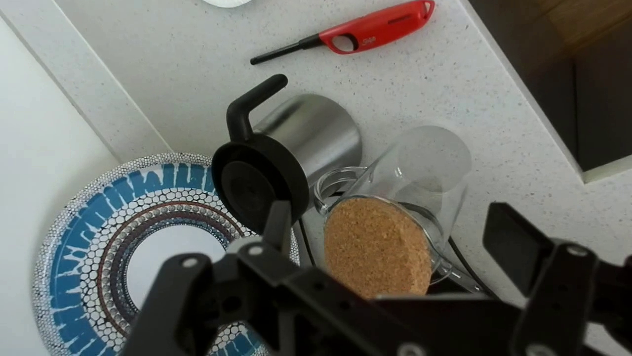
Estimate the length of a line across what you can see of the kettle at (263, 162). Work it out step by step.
Real size: about 21.1 cm
Edges: (221, 200), (332, 100)
Size in pixels = sqrt((332 - 221)^2 + (200 - 100)^2) = 149 px
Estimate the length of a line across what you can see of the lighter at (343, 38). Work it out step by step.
Real size: about 3.8 cm
Edges: (339, 25), (349, 54)
Size in pixels = sqrt((349 - 339)^2 + (54 - 25)^2) = 31 px
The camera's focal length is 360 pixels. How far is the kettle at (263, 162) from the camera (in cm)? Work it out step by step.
Depth = focal length * real size / size in pixels = 360 * 21.1 / 149 = 51.0 cm
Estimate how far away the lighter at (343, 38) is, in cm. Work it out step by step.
Depth = focal length * real size / size in pixels = 360 * 3.8 / 31 = 44.1 cm
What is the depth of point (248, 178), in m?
0.440
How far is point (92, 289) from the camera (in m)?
0.608
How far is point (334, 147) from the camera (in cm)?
49.9
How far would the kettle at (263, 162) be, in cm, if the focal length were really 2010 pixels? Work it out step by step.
Depth = focal length * real size / size in pixels = 2010 * 21.1 / 149 = 284.6 cm
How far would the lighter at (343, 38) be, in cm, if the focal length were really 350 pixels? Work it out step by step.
Depth = focal length * real size / size in pixels = 350 * 3.8 / 31 = 42.9 cm
